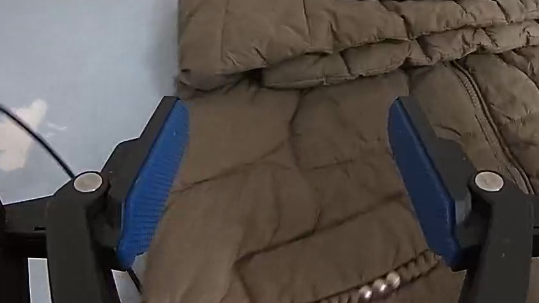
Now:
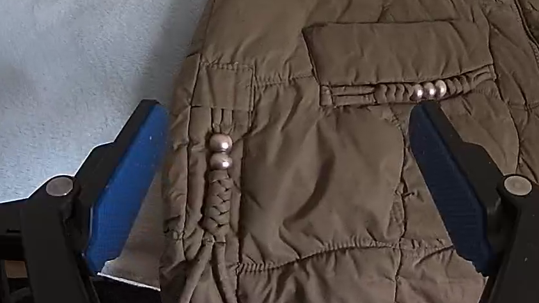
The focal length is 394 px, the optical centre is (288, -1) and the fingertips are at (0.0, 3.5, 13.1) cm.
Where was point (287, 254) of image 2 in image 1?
out of view
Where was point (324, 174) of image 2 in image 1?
out of view
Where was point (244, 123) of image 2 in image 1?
out of view
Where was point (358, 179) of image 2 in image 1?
out of view
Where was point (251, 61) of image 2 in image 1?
out of view
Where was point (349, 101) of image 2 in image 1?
out of view
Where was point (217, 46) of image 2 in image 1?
[157, 298]
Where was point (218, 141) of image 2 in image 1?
out of view
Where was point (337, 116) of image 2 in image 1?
out of view
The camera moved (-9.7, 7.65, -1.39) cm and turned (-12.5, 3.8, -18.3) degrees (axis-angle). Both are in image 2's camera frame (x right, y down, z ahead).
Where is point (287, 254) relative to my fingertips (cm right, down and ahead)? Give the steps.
Match in image 1: out of view, so can't triangulate
Depth by eye ~ 16.9 cm
Right of the camera ~ -0.1 cm
Down from the camera ~ 12.9 cm
Offset = (right, down, depth) - fingertips = (-0.1, 12.9, 16.9) - (0.0, 3.5, 13.1) = (-0.1, 9.4, 3.8) cm
Between the fingers? no
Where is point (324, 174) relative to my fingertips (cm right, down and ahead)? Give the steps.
Match in image 1: out of view, so can't triangulate
Depth by eye ~ 18.6 cm
Right of the camera ~ 1.8 cm
Down from the camera ~ 8.9 cm
Offset = (right, down, depth) - fingertips = (1.8, 8.9, 18.6) - (0.0, 3.5, 13.1) = (1.8, 5.4, 5.5) cm
Between the fingers? no
